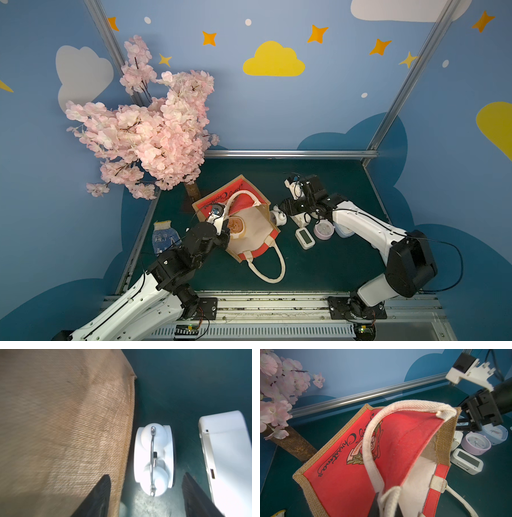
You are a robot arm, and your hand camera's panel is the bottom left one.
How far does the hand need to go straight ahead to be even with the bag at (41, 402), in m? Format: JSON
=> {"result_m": 0.032}
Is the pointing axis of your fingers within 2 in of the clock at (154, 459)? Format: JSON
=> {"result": true}
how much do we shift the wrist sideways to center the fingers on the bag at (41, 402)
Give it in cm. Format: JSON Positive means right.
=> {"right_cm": -8.2}
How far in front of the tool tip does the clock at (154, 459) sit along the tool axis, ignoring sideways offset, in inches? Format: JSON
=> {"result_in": 1.7}
